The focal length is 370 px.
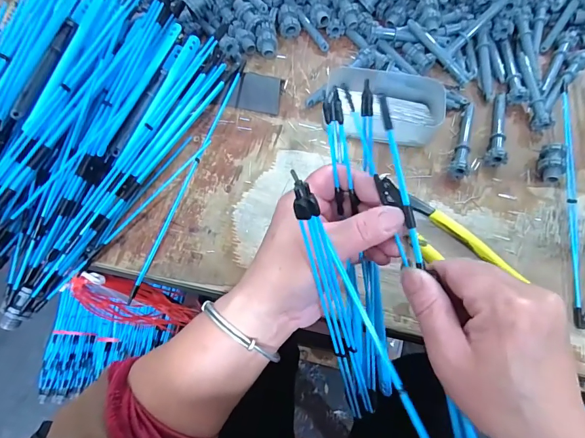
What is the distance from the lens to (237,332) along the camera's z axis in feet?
0.743

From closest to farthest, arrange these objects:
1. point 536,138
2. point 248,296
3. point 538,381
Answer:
point 538,381 < point 248,296 < point 536,138

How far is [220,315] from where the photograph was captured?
0.234 meters

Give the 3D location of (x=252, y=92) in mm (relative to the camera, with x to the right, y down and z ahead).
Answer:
(-43, -138, 399)

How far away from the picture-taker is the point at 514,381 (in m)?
0.170

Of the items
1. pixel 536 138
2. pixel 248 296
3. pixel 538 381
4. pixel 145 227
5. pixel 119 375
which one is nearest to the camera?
pixel 538 381

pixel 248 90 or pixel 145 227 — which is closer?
pixel 145 227

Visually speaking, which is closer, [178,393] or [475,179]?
[178,393]

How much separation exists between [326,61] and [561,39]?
0.281 metres

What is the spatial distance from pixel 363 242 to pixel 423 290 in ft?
0.141

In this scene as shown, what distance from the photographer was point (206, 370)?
0.752 feet

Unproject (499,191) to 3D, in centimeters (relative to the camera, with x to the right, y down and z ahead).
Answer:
(20.7, -2.7, 36.7)

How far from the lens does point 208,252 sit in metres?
0.339

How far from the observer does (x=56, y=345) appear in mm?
978

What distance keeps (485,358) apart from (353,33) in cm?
39.0

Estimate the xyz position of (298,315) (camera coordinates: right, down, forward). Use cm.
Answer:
(0.4, 6.1, 23.3)

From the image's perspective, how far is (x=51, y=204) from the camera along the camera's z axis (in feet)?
1.000

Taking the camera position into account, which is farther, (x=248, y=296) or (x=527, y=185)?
(x=527, y=185)

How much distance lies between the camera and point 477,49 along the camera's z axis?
0.423 m

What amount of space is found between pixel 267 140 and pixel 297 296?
0.213 m

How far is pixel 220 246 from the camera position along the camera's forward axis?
0.342 m

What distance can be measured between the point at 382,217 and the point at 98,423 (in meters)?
0.225

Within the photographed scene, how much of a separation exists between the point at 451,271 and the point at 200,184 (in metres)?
0.252
